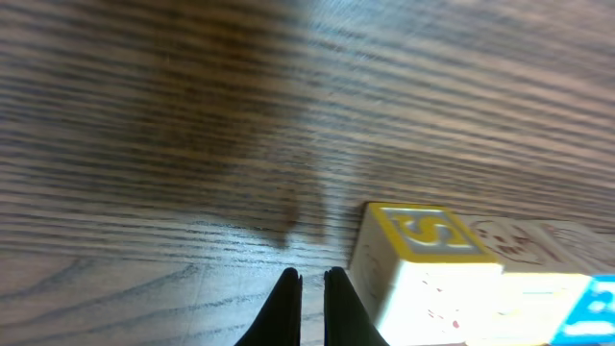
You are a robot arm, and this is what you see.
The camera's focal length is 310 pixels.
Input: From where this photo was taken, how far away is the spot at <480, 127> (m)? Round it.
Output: ~0.10 m
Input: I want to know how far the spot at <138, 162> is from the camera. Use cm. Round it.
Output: ~9 cm
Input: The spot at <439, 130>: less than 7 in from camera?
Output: Yes
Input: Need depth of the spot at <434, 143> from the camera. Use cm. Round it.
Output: ~10 cm
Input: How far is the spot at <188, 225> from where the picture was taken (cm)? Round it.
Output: ~10 cm
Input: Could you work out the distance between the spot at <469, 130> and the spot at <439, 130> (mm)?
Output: ~10 mm
